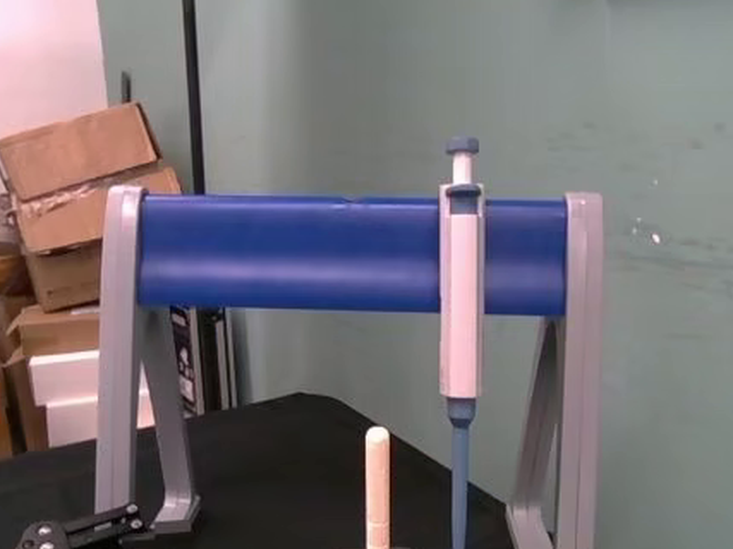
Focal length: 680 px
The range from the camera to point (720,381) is 68.9 centimeters.
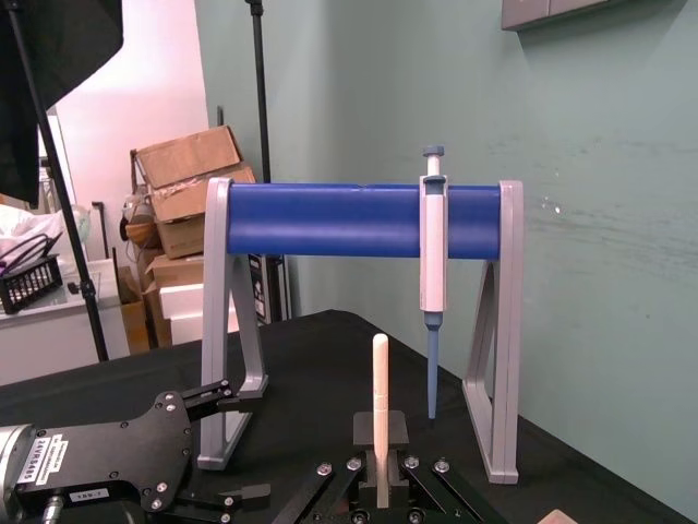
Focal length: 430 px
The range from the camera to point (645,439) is 65.1 centimeters.
